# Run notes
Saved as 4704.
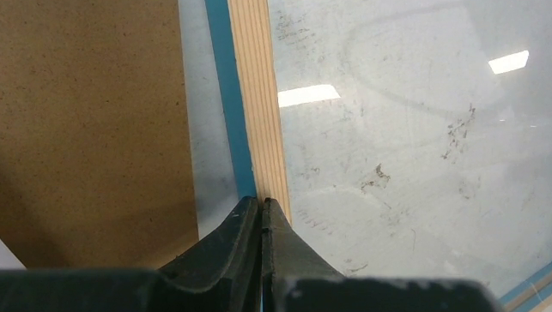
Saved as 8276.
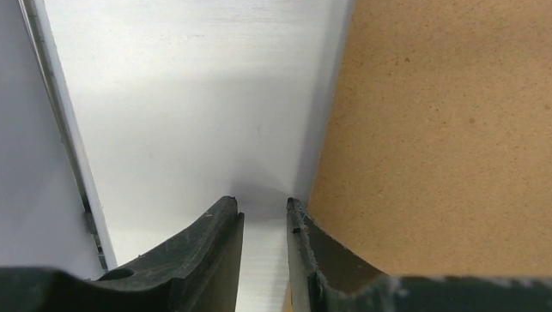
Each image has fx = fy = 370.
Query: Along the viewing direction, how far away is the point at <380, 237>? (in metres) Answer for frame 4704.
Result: 0.224
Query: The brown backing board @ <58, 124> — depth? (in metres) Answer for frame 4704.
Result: 0.120
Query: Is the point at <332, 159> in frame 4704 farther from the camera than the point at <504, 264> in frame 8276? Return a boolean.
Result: true
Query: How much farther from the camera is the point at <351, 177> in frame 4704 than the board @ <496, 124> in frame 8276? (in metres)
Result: 0.074
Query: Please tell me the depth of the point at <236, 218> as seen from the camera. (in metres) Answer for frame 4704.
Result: 0.116
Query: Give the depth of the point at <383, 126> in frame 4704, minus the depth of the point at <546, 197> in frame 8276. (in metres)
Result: 0.069
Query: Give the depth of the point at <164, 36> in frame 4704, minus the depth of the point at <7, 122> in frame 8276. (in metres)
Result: -0.045
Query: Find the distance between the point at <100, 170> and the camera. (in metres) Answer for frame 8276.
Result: 0.156
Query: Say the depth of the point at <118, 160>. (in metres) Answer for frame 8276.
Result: 0.153
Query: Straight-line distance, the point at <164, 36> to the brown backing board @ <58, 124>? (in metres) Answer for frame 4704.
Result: 0.046
